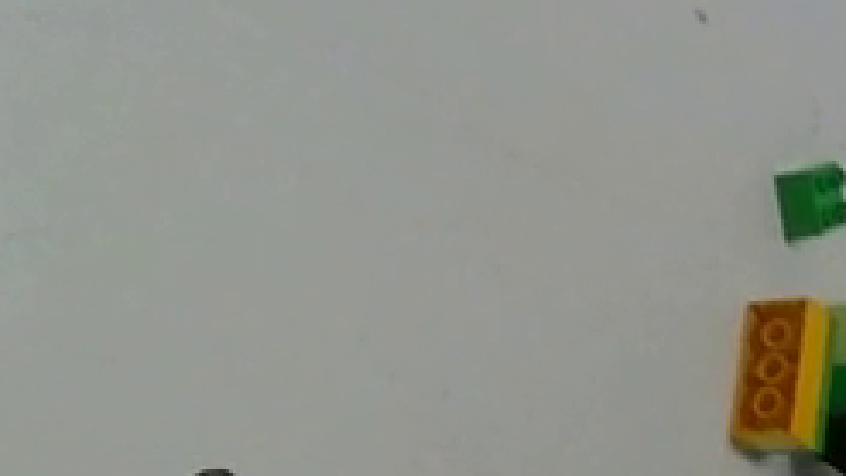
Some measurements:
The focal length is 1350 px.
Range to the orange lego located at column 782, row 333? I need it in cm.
About 59.4 centimetres.

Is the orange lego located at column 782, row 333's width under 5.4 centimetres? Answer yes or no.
Yes.

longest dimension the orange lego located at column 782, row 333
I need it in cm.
Approximately 6.9 centimetres.

